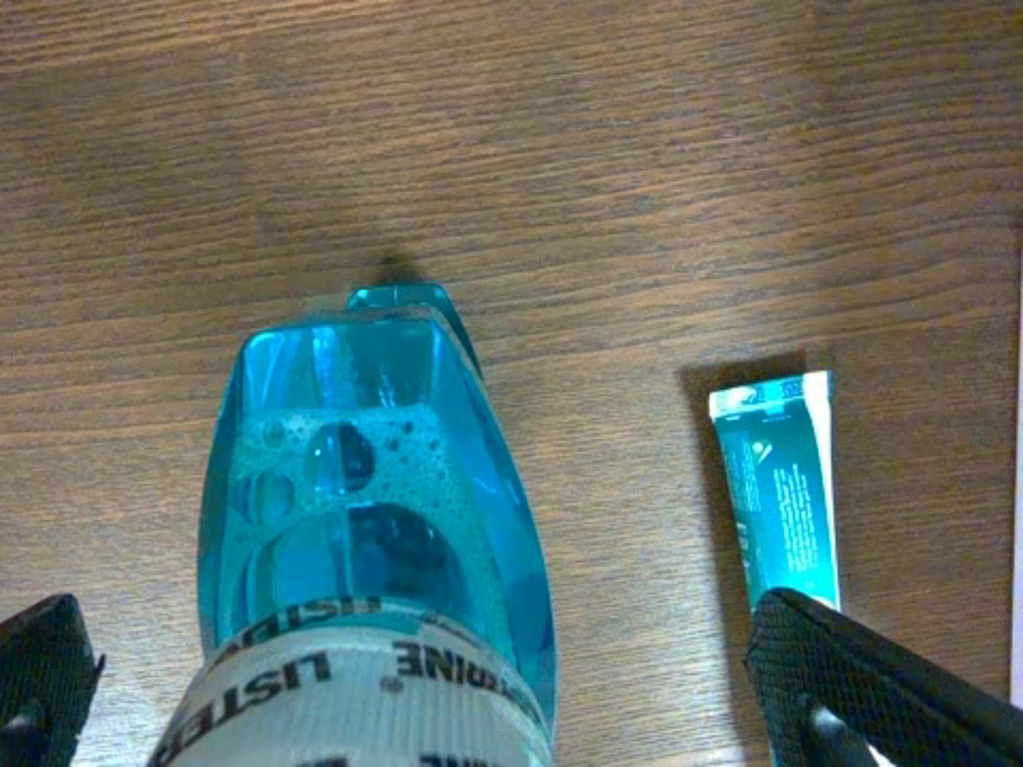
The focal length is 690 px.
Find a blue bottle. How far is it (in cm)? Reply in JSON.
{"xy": [367, 508], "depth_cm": 10.0}
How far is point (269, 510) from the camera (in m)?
0.101
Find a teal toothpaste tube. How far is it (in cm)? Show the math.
Position in the image: (770, 416)
Endpoints: (731, 494), (831, 489)
Apparent size = √((831 - 731)² + (494 - 489)²) = 100 px
True size ≈ 2.7 cm
Distance = focal length × true size / apparent size = 690 × 2.7 / 100 = 18.6 cm
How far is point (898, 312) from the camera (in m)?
0.195
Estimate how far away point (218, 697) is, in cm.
7.1
